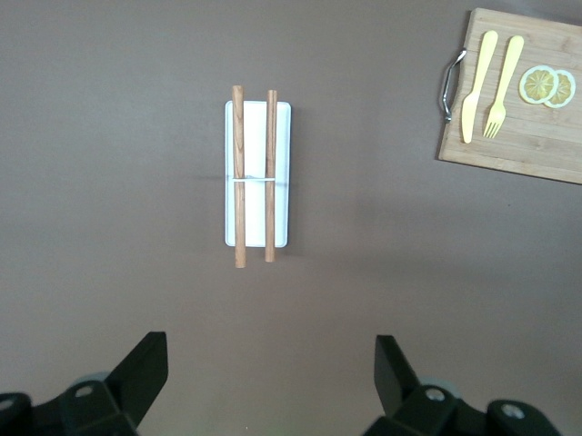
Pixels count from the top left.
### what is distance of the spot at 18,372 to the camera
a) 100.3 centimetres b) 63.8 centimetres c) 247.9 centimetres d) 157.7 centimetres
b)

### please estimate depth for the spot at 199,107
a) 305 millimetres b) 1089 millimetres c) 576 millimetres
c)

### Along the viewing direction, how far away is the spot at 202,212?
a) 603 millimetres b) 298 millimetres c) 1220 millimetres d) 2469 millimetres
a)

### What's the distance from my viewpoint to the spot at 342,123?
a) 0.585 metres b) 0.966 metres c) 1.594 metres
a)

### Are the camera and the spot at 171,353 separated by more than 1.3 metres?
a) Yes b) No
b)

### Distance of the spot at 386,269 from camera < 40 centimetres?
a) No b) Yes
a)

